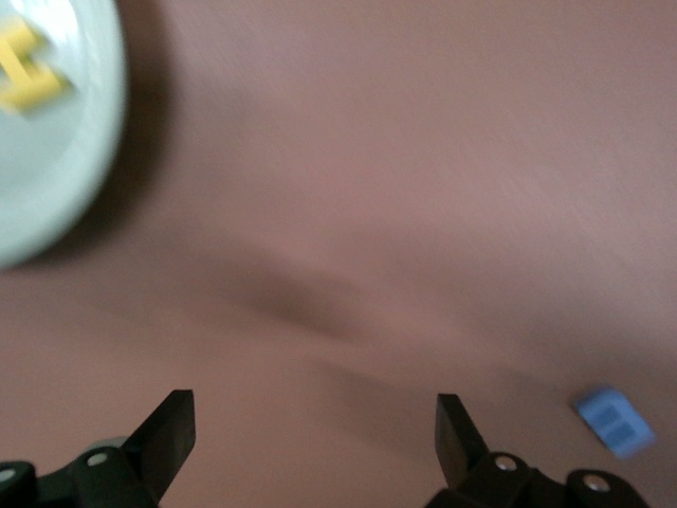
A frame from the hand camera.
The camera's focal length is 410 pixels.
With pixel x increasing to the right, is the blue letter's x-coordinate minus the image centre's x positive or negative?
(A) negative
(B) positive
=> (B) positive
In the camera image, with column numbers increasing leftward, does the blue letter have a smaller or larger column number than the gripper?
(A) smaller
(B) larger
=> (A) smaller
